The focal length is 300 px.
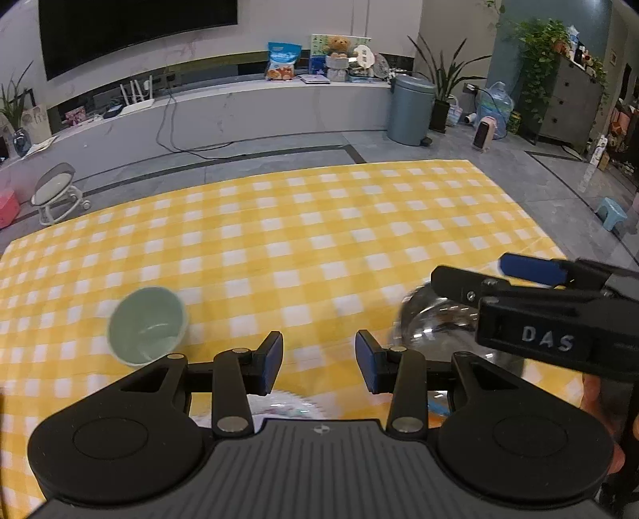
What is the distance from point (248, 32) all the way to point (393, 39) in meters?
0.881

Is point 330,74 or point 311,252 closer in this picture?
point 311,252

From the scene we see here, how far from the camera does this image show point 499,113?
1.657m

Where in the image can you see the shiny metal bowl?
[435,323]

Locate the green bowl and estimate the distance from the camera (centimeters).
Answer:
(147, 325), 28.8 centimeters

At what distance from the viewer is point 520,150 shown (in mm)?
1734

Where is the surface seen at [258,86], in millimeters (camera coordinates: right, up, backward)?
(-327, 948, -1345)

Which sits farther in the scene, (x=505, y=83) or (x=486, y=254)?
(x=505, y=83)

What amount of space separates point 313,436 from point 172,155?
5.505 feet

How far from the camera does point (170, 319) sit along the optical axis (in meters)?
0.292

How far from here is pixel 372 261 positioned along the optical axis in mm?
392

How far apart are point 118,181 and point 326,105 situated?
1.193 m

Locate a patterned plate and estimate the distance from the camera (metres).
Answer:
(288,407), 0.241 metres

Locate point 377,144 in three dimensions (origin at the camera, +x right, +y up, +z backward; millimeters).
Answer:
(311, 658, -1506)

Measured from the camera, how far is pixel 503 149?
5.528 ft

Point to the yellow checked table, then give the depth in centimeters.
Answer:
(320,240), 41.3 centimeters

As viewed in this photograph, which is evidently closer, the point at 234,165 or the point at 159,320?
the point at 159,320

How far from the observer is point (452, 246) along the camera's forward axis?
419 millimetres

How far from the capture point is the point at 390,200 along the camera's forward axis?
48.8cm

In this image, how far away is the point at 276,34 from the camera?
1.274 meters

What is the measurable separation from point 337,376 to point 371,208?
0.924ft
